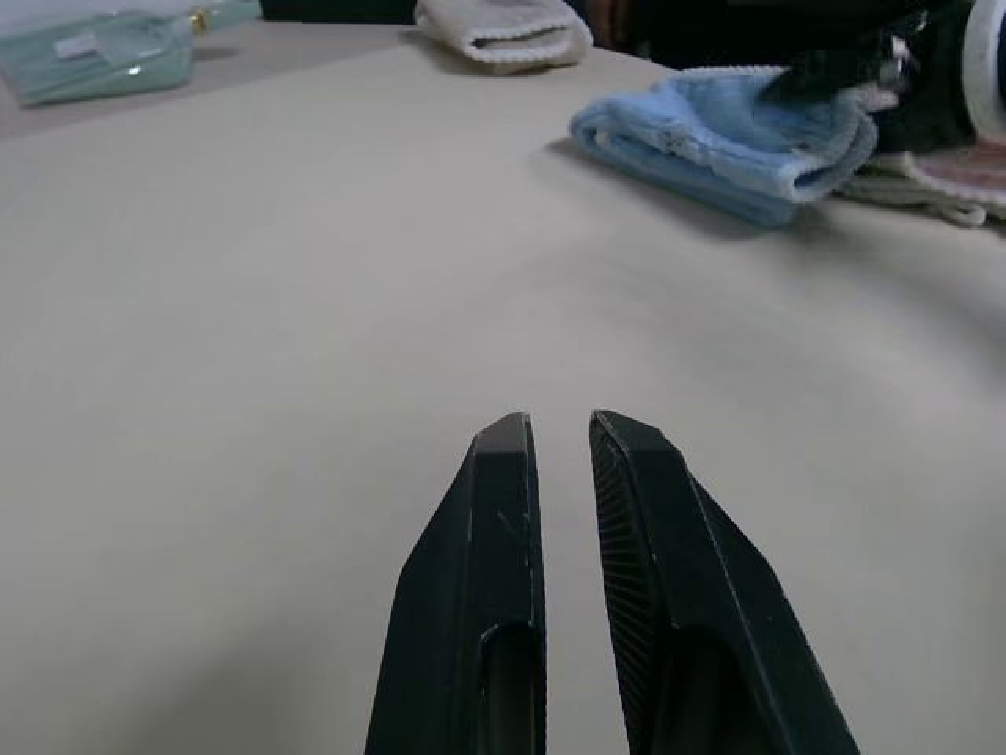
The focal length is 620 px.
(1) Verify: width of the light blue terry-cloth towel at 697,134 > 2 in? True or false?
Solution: True.
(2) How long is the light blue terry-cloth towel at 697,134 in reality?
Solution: 6.1 in.
